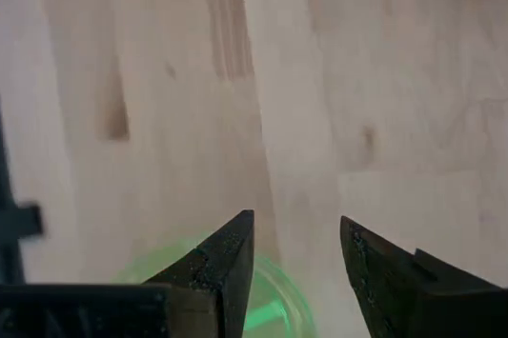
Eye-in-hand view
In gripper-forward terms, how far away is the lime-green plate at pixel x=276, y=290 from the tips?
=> 8 centimeters
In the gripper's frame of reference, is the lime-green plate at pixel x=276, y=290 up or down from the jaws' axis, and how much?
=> down by 11 centimeters
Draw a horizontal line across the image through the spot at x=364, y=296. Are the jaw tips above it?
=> yes
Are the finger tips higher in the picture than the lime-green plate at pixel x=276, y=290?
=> yes
